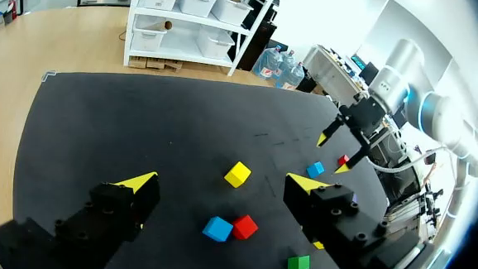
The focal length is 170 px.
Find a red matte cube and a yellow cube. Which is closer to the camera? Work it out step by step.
Red matte cube: at (245, 228), depth ~ 22.2 cm
Yellow cube: at (240, 172), depth ~ 28.9 cm
Compare the depths: 22.2 < 28.9
Closer: red matte cube
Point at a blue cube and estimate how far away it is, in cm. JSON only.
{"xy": [217, 228], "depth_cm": 20.8}
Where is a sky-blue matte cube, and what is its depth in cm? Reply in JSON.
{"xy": [315, 170], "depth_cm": 37.4}
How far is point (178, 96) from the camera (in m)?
0.391
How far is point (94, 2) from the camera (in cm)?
196.0
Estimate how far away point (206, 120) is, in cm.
37.8
